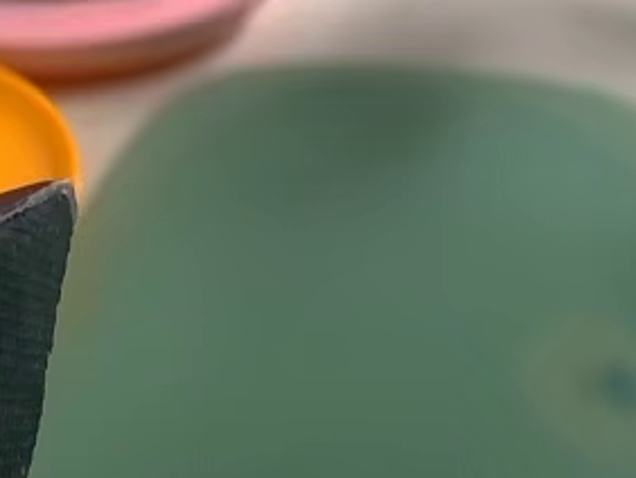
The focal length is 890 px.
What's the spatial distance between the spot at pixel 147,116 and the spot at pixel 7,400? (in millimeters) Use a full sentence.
The distance from the spot at pixel 147,116 to the spot at pixel 7,400 is 252 mm.

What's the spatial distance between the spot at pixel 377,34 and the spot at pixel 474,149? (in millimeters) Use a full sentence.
The distance from the spot at pixel 377,34 to the spot at pixel 474,149 is 98 mm.

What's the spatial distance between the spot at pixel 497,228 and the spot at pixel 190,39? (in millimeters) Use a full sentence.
The distance from the spot at pixel 497,228 to the spot at pixel 190,39 is 153 mm.

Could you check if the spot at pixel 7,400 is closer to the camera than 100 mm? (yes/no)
yes

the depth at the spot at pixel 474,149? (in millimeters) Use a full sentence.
Measured from the camera, the spot at pixel 474,149 is 310 mm away.

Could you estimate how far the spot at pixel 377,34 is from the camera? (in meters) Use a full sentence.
In camera coordinates, the spot at pixel 377,34 has a depth of 0.383 m.

